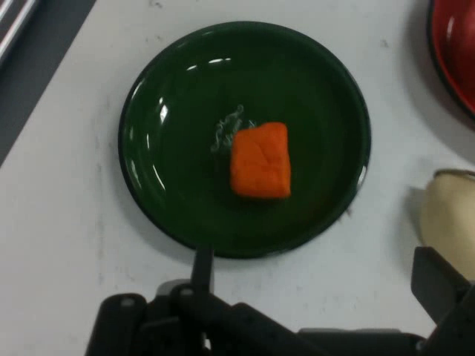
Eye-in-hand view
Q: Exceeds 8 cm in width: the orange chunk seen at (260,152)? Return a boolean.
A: False
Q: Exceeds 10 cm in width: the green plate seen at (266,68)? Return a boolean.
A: True
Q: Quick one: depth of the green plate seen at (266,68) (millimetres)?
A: Somewhere near 440 mm.
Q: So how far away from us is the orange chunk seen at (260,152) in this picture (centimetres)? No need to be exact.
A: Around 37 cm.
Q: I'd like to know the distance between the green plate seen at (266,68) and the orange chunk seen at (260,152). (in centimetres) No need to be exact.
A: 11 cm
